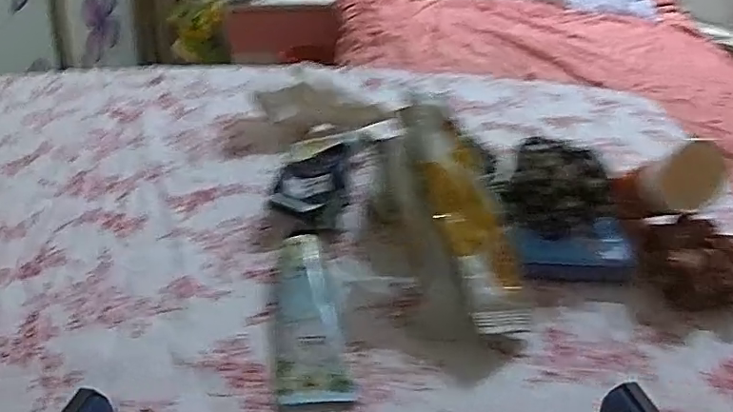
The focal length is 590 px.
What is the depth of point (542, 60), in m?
1.566
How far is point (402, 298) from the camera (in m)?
0.320
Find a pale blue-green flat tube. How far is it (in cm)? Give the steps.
Pixel: (312, 324)
Opposite edges: (272, 326), (341, 317)
Size in the image = √((341 − 272)² + (326 − 317)²) = 70 px
True size ≈ 3.4 cm
Depth = focal length × true size ÷ size in the image = 590 × 3.4 ÷ 70 = 28.7 cm
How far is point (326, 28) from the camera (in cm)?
208.5
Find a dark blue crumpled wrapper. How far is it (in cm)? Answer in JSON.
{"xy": [312, 182], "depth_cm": 37.4}
